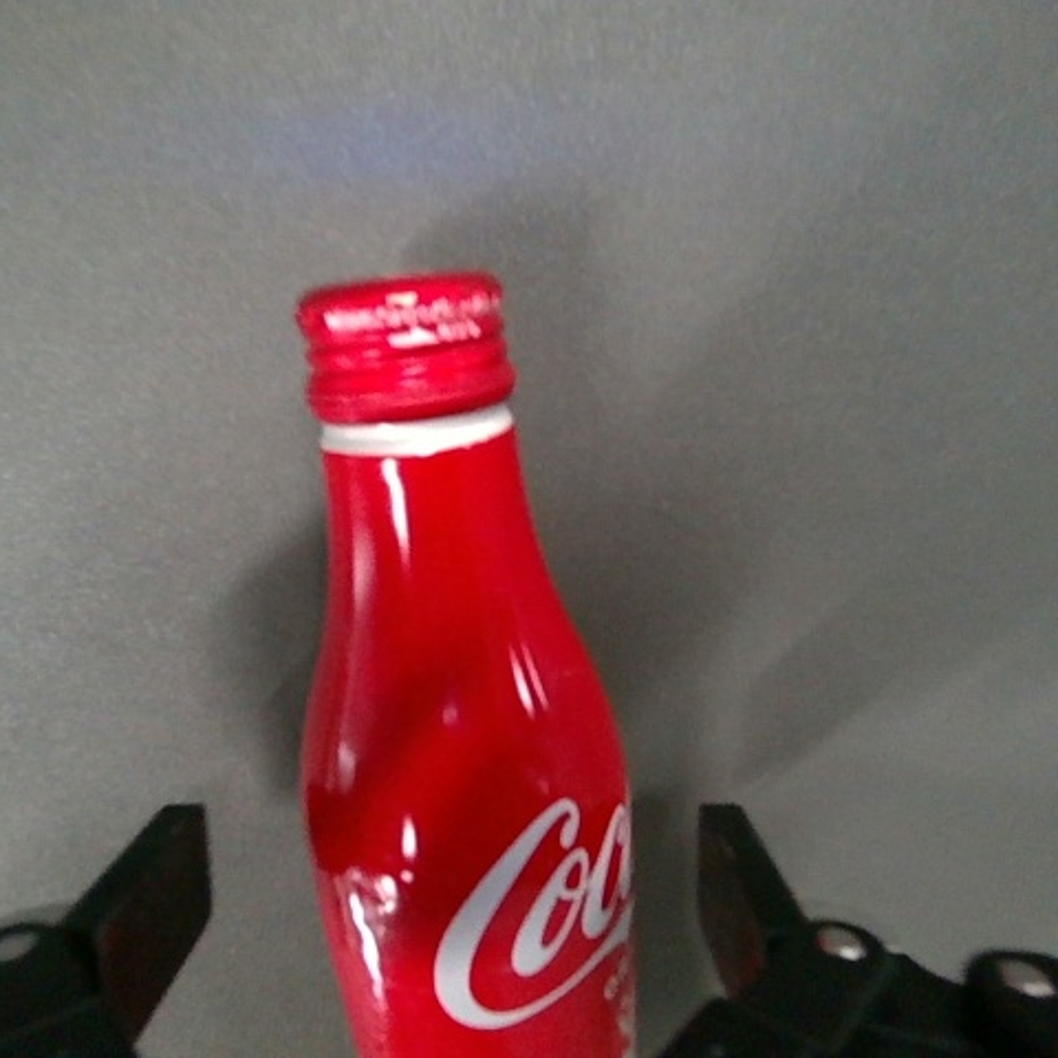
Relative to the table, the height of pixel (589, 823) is 3.7 cm.
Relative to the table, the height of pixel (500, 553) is 3.0 cm.
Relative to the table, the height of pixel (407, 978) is 4.3 cm.
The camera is 14.5 cm above the table.
